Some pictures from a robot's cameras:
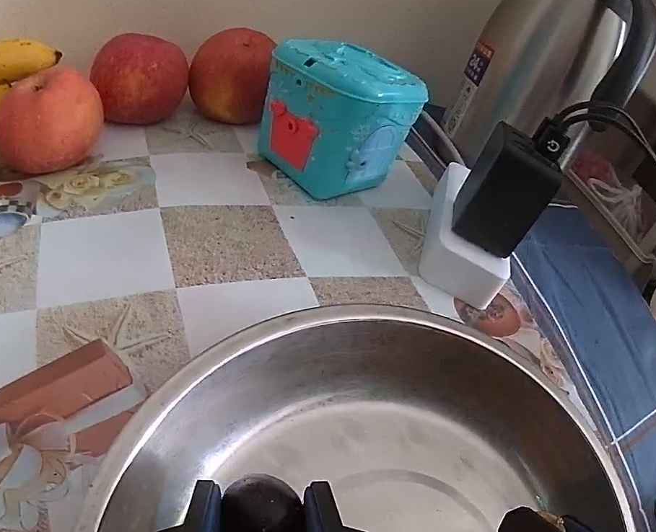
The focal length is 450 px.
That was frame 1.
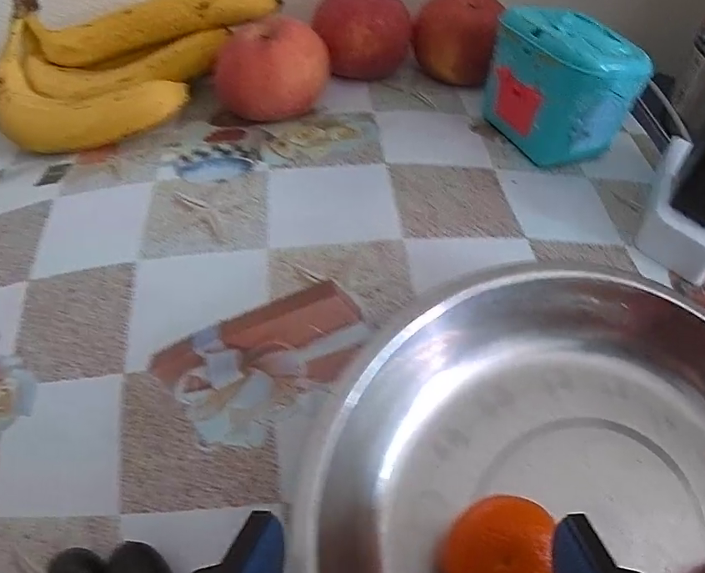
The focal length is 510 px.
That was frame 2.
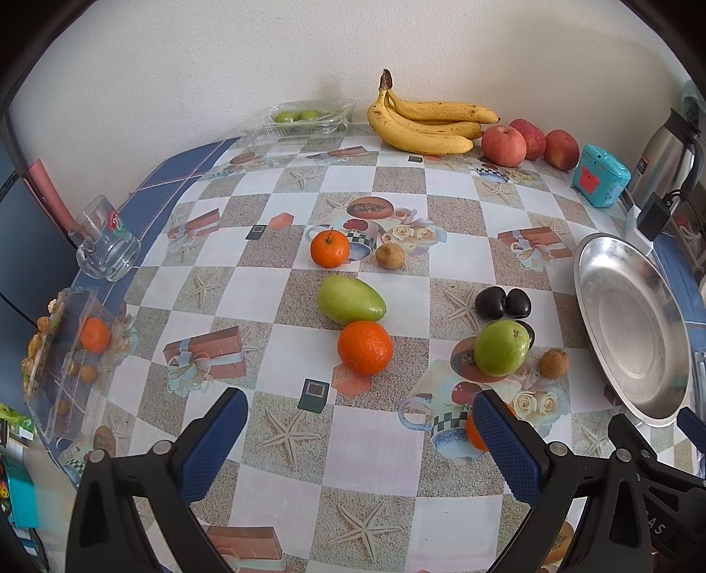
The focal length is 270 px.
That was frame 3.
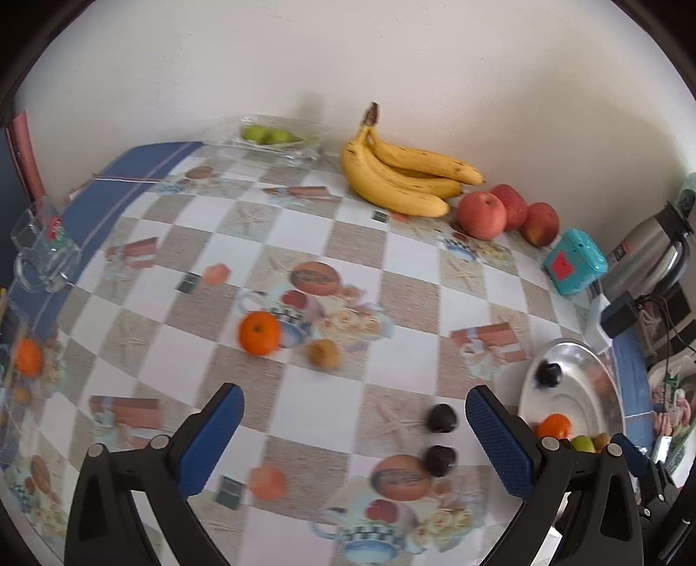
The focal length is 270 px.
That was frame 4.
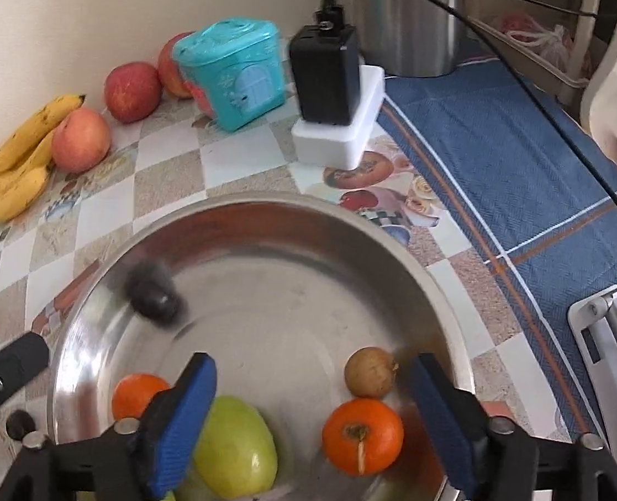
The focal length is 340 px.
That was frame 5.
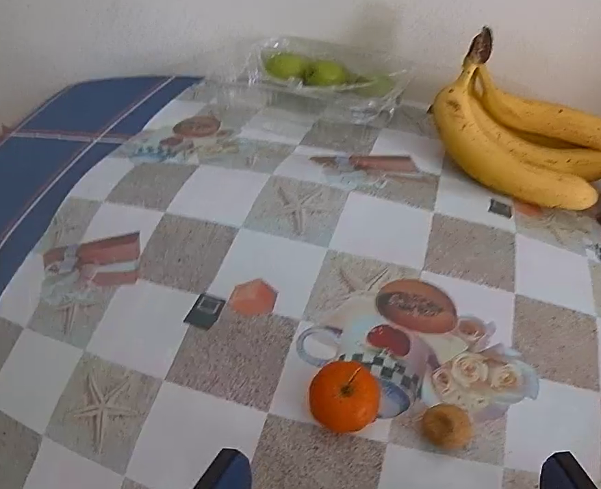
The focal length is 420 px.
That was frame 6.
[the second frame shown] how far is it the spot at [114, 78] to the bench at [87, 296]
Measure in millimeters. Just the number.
176

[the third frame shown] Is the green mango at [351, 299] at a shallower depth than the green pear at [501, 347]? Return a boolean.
False

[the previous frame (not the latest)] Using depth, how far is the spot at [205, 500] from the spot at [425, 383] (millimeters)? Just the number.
139

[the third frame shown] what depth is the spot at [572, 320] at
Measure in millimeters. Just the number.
206

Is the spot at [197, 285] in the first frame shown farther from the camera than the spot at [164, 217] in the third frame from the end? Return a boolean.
False

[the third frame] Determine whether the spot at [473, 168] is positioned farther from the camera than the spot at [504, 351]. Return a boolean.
True

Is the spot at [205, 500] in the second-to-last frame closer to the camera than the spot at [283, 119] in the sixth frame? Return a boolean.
True

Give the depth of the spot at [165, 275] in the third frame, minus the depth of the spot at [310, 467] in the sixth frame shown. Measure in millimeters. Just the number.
85

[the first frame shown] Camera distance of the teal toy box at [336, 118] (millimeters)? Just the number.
241

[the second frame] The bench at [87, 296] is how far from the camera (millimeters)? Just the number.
230

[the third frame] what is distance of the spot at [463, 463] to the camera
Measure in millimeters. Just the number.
160

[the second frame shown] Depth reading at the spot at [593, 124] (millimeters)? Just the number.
279

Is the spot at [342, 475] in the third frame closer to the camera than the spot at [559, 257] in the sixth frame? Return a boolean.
True

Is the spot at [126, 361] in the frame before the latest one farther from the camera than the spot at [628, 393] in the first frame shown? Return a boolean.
False

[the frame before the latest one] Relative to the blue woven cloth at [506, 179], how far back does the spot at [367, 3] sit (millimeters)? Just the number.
51

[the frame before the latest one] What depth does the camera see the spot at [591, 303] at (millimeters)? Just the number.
146

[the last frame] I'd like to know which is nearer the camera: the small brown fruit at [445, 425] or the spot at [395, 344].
small brown fruit at [445, 425]

